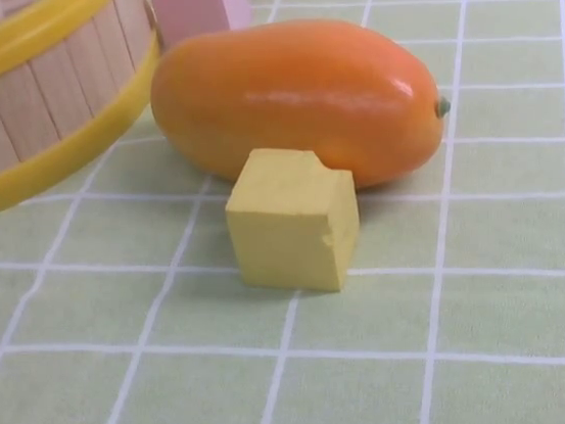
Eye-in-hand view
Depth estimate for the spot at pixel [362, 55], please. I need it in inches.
12.8 inches

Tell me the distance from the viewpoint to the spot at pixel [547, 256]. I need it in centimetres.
31.3 centimetres

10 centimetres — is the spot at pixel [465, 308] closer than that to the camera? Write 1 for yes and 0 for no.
0

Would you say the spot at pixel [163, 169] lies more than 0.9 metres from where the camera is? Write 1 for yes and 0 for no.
0

